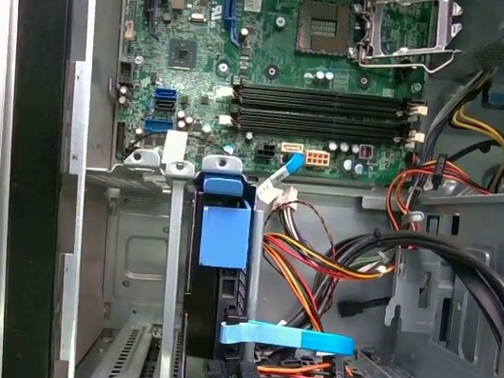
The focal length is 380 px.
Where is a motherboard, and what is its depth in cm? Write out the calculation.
Pixel: (263, 81)
Edges: (119, 74), (423, 97)
Span in the image = sqrt((423 - 119)^2 + (97 - 74)^2) = 305 px
Physical span ≈ 24.5 cm
Depth = focal length * physical span / span in the image = 380 * 24.5 / 305 = 30.5 cm
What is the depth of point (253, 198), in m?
0.174
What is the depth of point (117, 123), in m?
0.295
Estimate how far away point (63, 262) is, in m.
0.151
